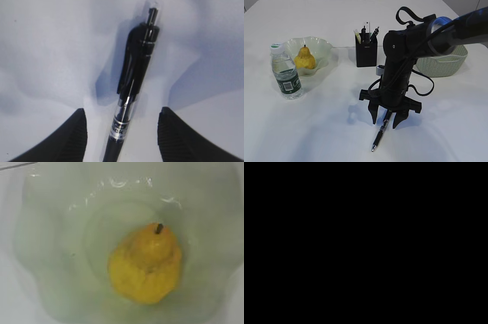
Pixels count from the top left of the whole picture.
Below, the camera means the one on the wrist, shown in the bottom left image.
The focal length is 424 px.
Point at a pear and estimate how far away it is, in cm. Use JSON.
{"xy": [144, 264], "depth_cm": 36.8}
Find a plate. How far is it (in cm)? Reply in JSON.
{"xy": [44, 233], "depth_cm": 42.7}
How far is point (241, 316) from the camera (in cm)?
41.5
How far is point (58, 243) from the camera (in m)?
0.442
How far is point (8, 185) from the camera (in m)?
0.476
